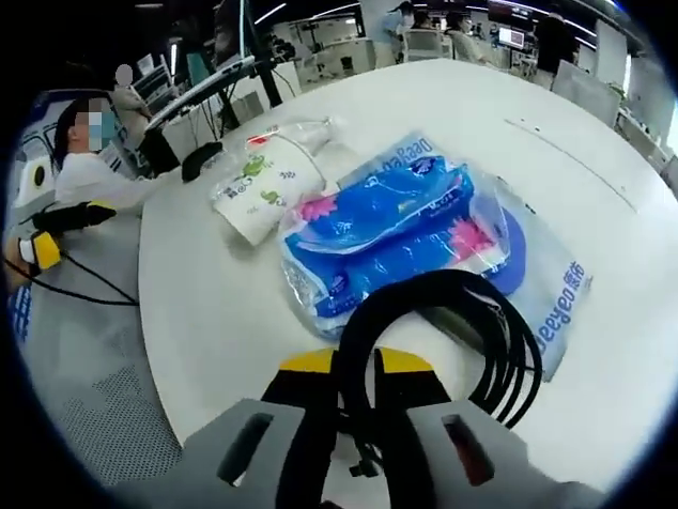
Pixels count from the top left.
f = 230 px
What distance is point column 413, row 312 from the camera at?

~133 millimeters

How far away does the blue pack at column 399, row 228 sit from the point where this was shot?

~132 millimeters

